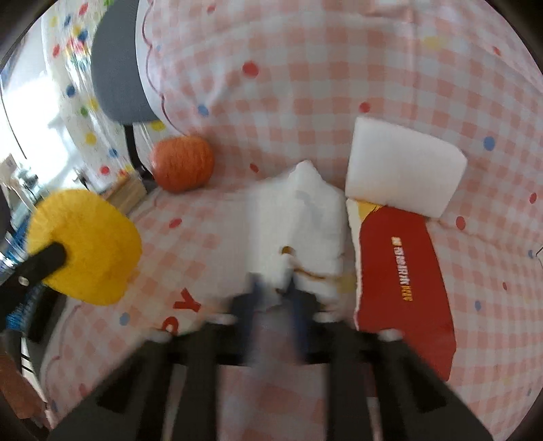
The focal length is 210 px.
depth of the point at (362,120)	13.5 cm
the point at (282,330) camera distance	11.1 cm
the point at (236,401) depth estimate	8.3 cm
